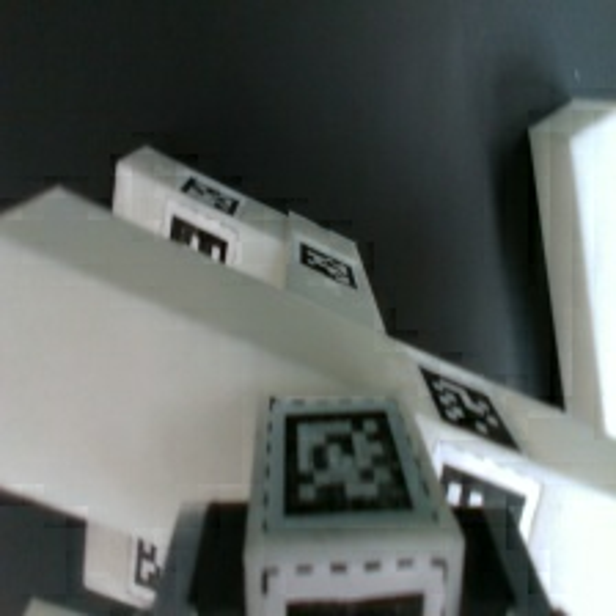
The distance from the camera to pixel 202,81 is 17.7cm.
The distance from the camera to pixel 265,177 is 18.4cm.
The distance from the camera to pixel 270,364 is 9.2cm.
